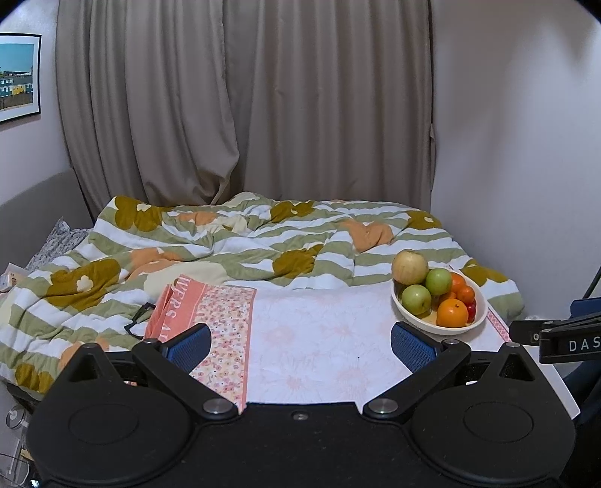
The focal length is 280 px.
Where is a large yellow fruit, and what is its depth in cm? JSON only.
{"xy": [409, 266], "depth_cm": 46.9}
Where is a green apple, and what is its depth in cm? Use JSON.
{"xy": [439, 280], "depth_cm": 45.3}
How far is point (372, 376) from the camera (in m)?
0.375
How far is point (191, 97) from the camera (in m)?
1.135
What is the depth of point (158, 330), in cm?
43.8
